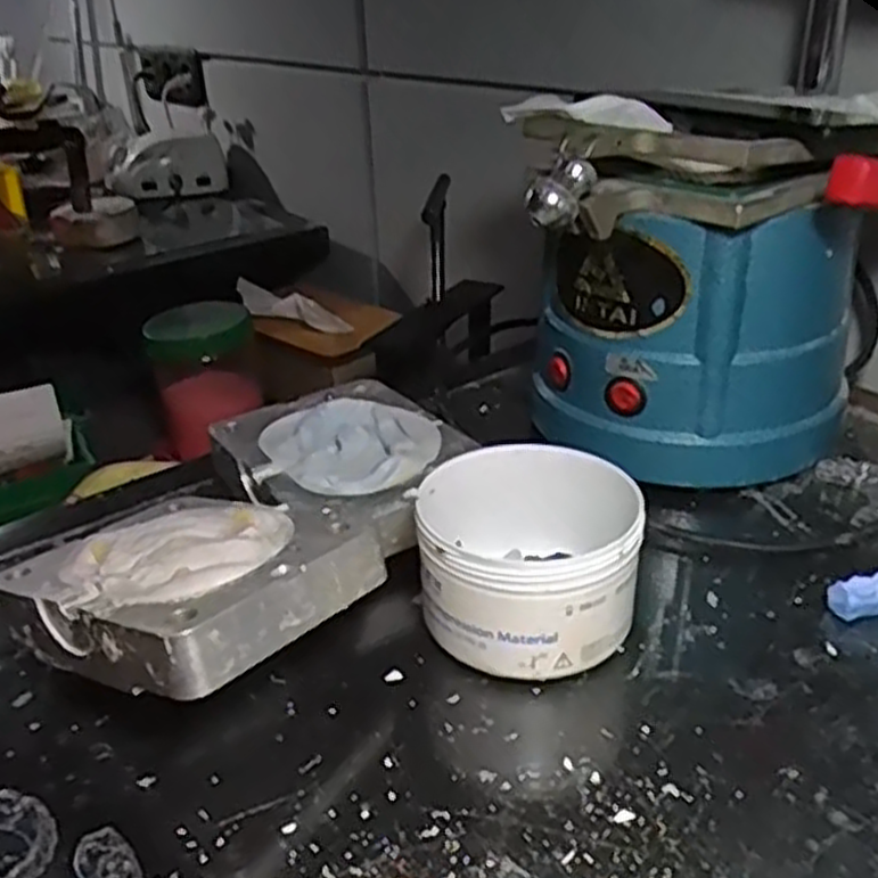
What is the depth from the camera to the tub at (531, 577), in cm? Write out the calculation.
Edges: (535, 443), (535, 682)
Actual size across the view: about 10.2 cm
Apparent size = 682 - 443 = 239 px
Focal length: about 910 px
Depth = focal length * actual size / apparent size = 910 * 10.2 / 239 = 38.8 cm
